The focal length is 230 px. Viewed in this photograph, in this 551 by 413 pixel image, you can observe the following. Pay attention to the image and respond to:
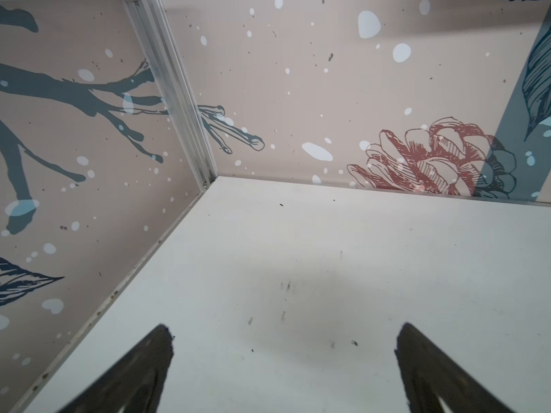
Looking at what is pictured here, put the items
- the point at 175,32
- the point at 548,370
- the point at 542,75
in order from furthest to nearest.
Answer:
the point at 175,32
the point at 542,75
the point at 548,370

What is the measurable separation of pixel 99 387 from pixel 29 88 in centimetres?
37.6

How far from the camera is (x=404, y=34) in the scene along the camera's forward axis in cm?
31.6

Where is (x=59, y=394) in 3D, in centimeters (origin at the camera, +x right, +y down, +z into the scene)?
(-23.4, 19.0, 26.2)

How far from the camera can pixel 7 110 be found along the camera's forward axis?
10.64 inches

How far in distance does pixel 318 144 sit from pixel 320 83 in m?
0.104

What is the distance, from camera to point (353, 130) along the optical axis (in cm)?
41.4

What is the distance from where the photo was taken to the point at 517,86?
308 millimetres

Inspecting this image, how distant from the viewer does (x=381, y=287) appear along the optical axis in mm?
291

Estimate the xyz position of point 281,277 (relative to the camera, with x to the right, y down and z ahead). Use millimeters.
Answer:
(8, 92, 323)

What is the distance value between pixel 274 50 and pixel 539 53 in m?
0.357

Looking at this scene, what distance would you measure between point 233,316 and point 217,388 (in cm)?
6.9

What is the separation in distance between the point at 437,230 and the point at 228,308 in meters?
0.316

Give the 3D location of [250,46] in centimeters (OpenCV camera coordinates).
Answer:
(-4.1, -25.3, 38.8)

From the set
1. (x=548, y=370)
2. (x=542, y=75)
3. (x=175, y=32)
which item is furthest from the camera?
(x=175, y=32)

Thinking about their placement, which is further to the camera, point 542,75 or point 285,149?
point 285,149

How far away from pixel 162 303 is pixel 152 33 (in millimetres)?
404

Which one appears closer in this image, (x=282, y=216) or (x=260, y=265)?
(x=260, y=265)

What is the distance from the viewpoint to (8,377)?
0.978 ft

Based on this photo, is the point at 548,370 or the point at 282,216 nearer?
the point at 548,370

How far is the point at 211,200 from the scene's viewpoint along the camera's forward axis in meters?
0.474

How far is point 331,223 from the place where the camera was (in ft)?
1.253

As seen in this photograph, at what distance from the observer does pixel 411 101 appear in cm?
35.9
